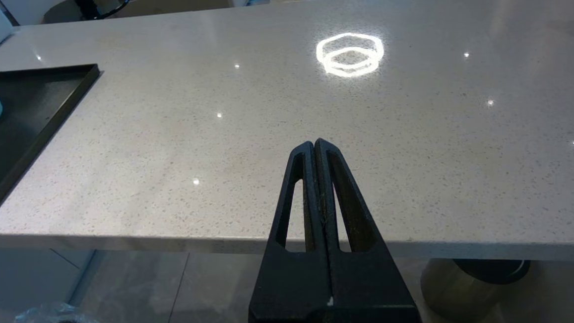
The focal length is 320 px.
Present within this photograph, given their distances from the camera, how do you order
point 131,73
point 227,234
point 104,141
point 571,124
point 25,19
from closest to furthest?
1. point 227,234
2. point 571,124
3. point 104,141
4. point 131,73
5. point 25,19

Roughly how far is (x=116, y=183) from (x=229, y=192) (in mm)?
156

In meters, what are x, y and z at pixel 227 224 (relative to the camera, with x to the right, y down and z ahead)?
(-0.065, 0.070, 0.350)

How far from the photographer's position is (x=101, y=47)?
684 mm

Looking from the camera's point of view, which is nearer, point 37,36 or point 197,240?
point 197,240

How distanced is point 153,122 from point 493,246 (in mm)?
469

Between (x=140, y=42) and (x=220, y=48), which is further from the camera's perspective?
(x=140, y=42)

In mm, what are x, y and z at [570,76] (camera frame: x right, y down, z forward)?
(402, -120, 442)

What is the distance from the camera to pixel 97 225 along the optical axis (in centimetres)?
37.1

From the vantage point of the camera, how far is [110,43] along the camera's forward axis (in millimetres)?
694

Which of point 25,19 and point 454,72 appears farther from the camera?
point 25,19

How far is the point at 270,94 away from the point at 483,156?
0.306 m

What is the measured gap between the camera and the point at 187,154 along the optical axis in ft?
1.415

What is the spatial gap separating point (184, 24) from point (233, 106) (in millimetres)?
348

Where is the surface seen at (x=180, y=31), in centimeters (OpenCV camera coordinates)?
(-23.1, -28.3, 69.0)

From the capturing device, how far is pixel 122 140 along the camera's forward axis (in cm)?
46.9

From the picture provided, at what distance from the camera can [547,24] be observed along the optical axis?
53.4cm

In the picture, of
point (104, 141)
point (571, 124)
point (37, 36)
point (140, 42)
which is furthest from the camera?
point (37, 36)

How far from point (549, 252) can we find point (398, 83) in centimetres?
28.6

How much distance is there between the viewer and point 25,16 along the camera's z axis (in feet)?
4.848

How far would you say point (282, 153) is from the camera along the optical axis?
411mm

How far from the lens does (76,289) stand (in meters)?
1.154

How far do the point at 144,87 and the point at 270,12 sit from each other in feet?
1.052
